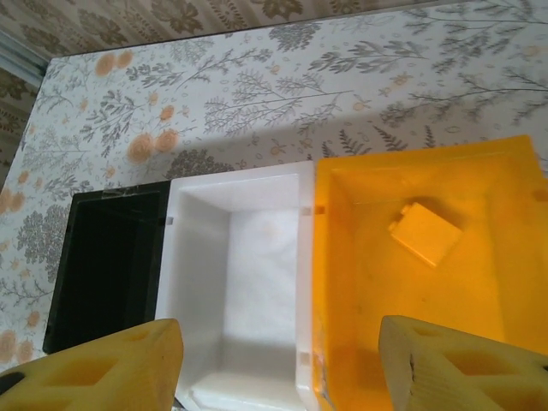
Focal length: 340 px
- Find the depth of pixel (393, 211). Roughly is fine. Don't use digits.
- Twenty-seven centimetres
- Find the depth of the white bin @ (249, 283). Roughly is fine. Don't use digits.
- Thirty centimetres
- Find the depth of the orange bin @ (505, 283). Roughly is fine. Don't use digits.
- Twenty-one centimetres
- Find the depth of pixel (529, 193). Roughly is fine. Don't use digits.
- Seventeen centimetres
